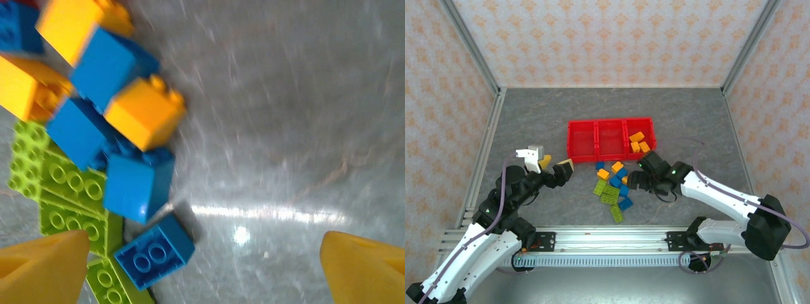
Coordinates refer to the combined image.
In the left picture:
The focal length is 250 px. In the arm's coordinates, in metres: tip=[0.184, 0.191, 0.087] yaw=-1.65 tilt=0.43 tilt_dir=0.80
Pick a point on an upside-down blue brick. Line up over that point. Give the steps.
Upside-down blue brick: at (155, 250)
Where the gripper would land: (243, 183)
Offset right in the picture ≈ -0.057 m
Offset up in the picture ≈ -0.049 m
Picture right, in the arm's axes = (cos(yaw), sin(yaw)) = (cos(-1.65), sin(-1.65)) = (-0.079, -0.997)
Picture up, in the arm's axes = (-sin(yaw), cos(yaw)) = (0.997, -0.079)
Move = offset right × picture right + offset up × picture up = -0.057 × (-0.079, -0.997) + (-0.049) × (0.997, -0.079) = (-0.044, 0.061) m
Target = tip + move = (0.184, 0.191) + (-0.044, 0.061) = (0.140, 0.252) m
Length of the move = √((-0.044)² + 0.061²) = 0.075 m
Lined up to begin with (within 0.02 m)? 0.075 ≥ 0.02, so no
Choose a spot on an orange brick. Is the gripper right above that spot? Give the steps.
Orange brick: at (144, 112)
Where the gripper would land: (243, 183)
Offset right in the picture ≈ -0.054 m
Offset up in the picture ≈ 0.047 m
Picture right, in the arm's axes = (cos(yaw), sin(yaw)) = (cos(-1.65), sin(-1.65)) = (-0.079, -0.997)
Picture up, in the arm's axes = (-sin(yaw), cos(yaw)) = (0.997, -0.079)
Move = offset right × picture right + offset up × picture up = -0.054 × (-0.079, -0.997) + 0.047 × (0.997, -0.079) = (0.051, 0.050) m
Target = tip + move = (0.184, 0.191) + (0.051, 0.050) = (0.235, 0.241) m
Length of the move = √(0.051² + 0.050²) = 0.071 m
Lined up (within 0.02 m)? 0.071 ≥ 0.02, so no
